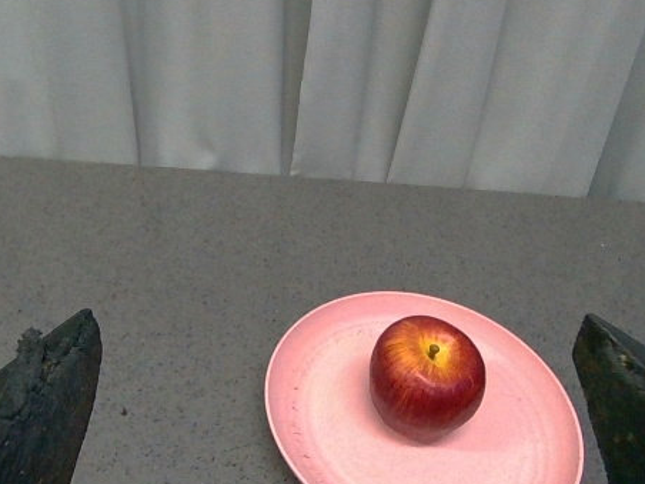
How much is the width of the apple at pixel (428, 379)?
About 76 millimeters
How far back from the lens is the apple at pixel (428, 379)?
About 374 millimeters
